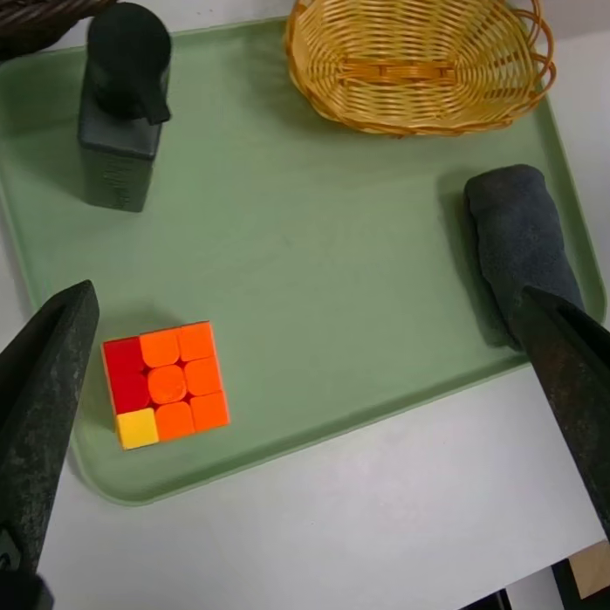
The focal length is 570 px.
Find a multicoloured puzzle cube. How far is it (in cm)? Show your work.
Location: (162, 363)
Edge pixels: (111, 396), (219, 374)
Size in the image = √((219 − 111)² + (396 − 374)²) = 110 px
Physical size ≈ 5.4 cm
Distance from the camera = focal length × physical size / size in the image = 570 × 5.4 / 110 = 28.0 cm
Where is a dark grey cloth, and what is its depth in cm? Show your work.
Location: (511, 206)
Edge pixels: (480, 266), (563, 243)
Size in the image = √((563 − 480)² + (266 − 243)²) = 86 px
Physical size ≈ 5.2 cm
Distance from the camera = focal length × physical size / size in the image = 570 × 5.2 / 86 = 34.5 cm
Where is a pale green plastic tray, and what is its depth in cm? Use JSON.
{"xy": [294, 241], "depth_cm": 36.4}
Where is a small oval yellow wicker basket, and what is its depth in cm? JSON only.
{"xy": [407, 66], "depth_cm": 37.6}
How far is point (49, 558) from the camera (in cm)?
31.6
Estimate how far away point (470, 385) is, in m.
0.376
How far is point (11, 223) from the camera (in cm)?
31.7
